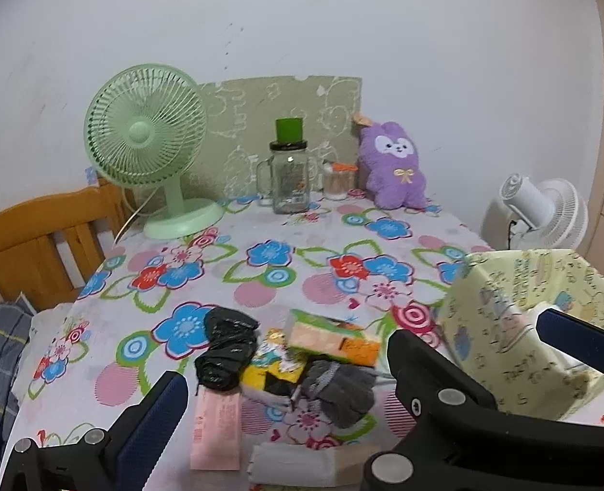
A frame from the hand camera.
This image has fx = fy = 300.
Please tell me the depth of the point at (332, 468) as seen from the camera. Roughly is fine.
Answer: About 157 millimetres
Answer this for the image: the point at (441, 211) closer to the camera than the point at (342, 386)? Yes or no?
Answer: No
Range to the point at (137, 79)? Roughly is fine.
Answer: About 356 millimetres
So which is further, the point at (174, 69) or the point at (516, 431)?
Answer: The point at (174, 69)
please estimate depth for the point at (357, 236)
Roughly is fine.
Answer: About 492 millimetres
